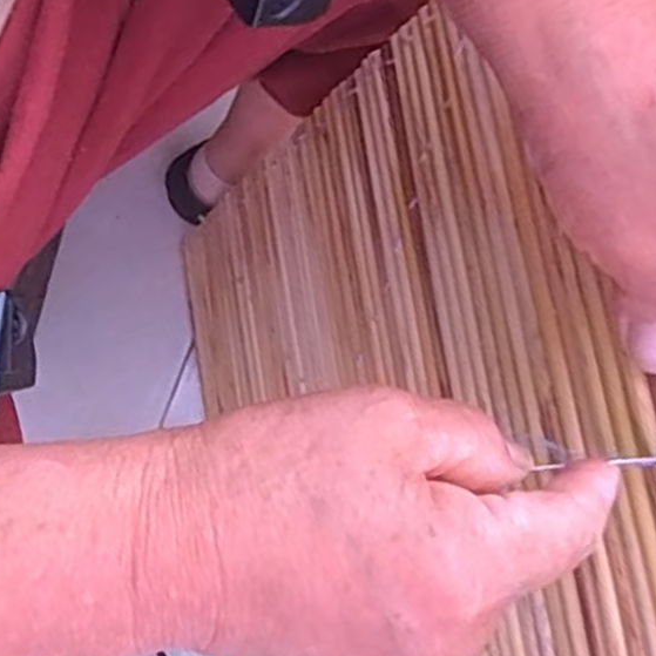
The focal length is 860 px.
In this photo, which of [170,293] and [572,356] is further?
[170,293]

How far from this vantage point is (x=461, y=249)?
0.36 m

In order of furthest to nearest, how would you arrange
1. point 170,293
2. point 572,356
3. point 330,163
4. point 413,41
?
point 170,293, point 330,163, point 413,41, point 572,356

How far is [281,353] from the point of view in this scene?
512mm

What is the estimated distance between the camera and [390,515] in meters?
0.20

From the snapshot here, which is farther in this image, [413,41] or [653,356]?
[413,41]

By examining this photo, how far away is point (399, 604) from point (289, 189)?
322 mm

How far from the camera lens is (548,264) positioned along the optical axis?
313 mm

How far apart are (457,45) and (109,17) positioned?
138 millimetres

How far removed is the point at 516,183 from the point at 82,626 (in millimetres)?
215

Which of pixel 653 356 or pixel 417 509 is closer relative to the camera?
pixel 417 509

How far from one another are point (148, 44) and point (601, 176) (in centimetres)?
18.5

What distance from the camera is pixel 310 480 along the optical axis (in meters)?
0.21

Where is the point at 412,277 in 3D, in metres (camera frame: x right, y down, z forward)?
(0.035, -0.023, 0.385)

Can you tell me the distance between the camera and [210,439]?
0.22 meters

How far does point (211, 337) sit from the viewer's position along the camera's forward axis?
624mm

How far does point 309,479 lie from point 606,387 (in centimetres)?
12.6

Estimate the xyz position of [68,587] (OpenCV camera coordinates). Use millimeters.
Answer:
(-62, 62, 201)

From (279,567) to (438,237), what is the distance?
19.7 centimetres

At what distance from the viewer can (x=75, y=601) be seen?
0.20 m

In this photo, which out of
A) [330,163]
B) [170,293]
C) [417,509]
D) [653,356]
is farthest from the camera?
[170,293]

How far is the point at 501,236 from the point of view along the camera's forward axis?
0.34 m

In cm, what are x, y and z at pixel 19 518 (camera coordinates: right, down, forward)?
(-7.4, 4.5, 20.0)
